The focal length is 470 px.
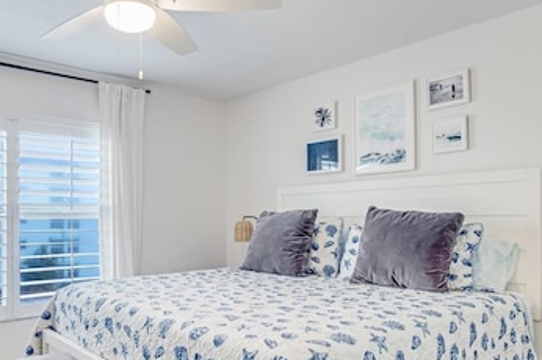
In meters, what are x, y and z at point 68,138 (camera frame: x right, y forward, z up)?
(-1.72, 3.79, 0.35)

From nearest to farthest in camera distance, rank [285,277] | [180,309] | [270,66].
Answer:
[180,309] → [285,277] → [270,66]

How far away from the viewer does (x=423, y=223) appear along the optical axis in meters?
2.97

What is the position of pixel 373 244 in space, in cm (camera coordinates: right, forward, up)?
(61, 304, -41)

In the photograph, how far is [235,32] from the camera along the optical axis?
128 inches

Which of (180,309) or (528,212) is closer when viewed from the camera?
(180,309)

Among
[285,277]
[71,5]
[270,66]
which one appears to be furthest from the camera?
[270,66]

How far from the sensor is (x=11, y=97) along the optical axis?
3486 mm

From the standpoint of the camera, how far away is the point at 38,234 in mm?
3537

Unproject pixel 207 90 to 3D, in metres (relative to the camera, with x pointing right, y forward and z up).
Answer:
(-0.64, 4.60, 0.86)

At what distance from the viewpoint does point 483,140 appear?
11.0 feet

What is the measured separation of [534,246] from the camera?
9.75 feet

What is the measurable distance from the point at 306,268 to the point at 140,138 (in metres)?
1.91

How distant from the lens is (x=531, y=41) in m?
3.17

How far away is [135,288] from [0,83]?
81.6 inches

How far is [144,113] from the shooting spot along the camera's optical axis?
4.33m

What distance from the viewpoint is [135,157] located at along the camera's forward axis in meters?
4.12

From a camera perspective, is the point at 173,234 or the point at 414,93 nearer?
the point at 414,93

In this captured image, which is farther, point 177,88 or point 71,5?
point 177,88

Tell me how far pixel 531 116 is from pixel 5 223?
367cm

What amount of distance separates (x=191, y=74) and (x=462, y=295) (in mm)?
2690

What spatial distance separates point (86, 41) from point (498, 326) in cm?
307

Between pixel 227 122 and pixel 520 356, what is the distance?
3361 millimetres
